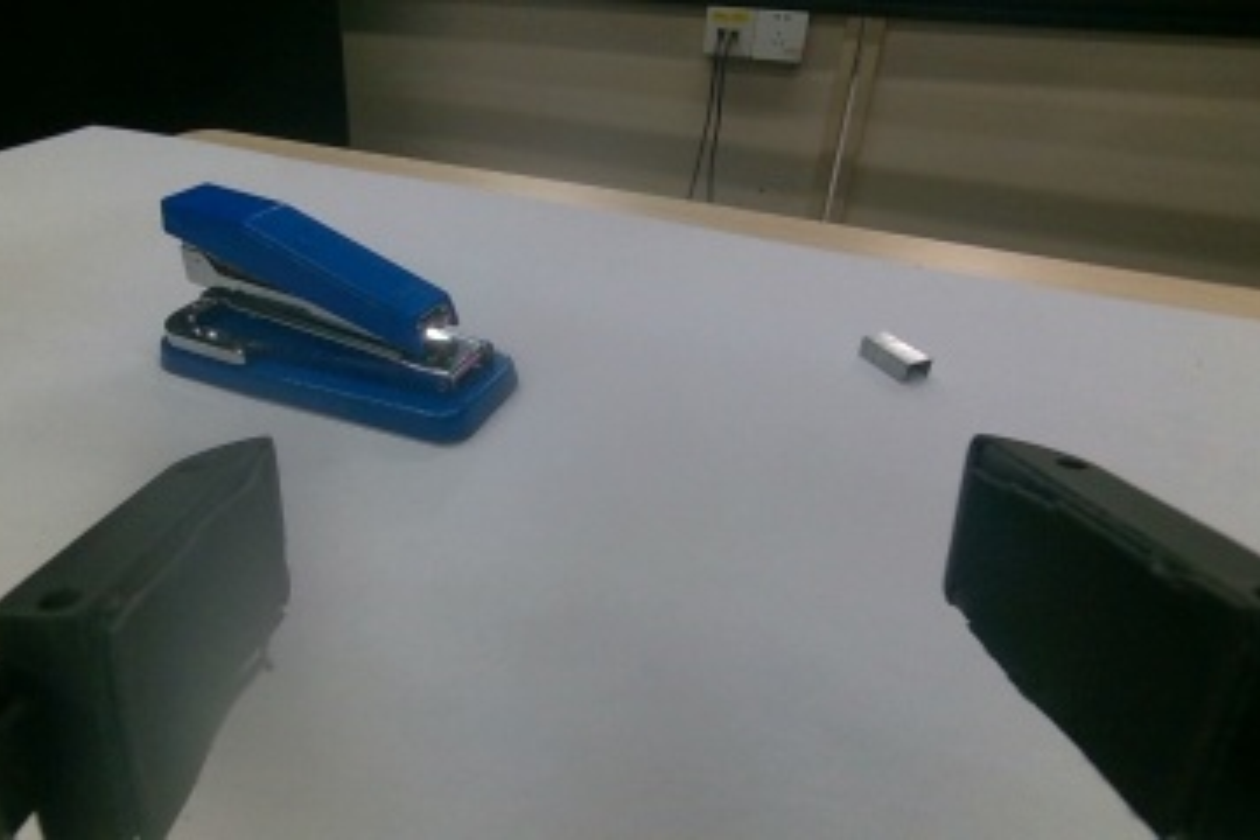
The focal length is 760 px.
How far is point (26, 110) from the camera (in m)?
0.84
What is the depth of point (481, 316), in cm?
32.2
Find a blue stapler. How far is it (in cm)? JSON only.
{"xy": [316, 330], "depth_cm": 26.5}
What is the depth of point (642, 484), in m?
0.23
